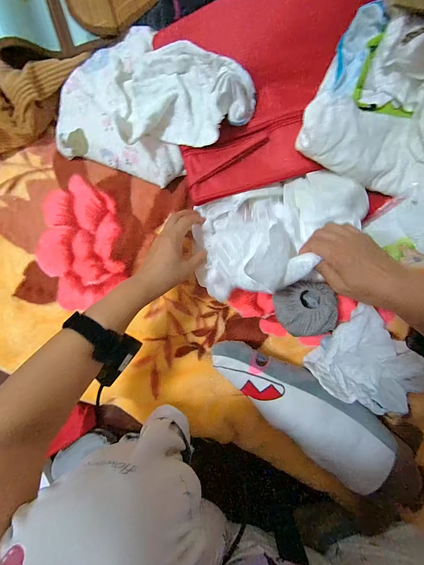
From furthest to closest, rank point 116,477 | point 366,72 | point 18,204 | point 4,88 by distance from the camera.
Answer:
point 18,204 → point 4,88 → point 366,72 → point 116,477

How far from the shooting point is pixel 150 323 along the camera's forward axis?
0.490 metres

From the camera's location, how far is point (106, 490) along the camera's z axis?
17.9 cm

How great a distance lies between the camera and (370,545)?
36.2cm

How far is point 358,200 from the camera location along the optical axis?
0.365 m

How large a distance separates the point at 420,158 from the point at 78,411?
0.687 metres

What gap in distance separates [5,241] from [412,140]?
686 millimetres

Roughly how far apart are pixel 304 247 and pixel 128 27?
44.5cm

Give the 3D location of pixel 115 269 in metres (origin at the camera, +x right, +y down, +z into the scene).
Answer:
(-0.172, -0.022, 0.494)

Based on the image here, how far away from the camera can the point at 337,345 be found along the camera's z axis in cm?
40.5

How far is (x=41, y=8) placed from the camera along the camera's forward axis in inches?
16.96

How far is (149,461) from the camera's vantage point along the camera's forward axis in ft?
0.748

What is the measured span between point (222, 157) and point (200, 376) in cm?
34.0

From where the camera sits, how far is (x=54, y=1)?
434mm

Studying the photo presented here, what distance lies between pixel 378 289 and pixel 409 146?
0.234 m

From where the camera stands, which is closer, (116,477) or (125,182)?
(116,477)

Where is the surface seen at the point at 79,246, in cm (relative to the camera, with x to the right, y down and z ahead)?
(-23.7, -6.5, 49.6)

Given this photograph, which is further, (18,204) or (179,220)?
(18,204)

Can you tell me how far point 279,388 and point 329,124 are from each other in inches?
13.90

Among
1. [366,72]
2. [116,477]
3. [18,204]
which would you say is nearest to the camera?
[116,477]

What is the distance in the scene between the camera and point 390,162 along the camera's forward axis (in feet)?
1.275

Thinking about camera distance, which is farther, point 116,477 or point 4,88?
point 4,88

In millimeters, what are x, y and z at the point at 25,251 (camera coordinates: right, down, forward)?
(-350, -59, 520)
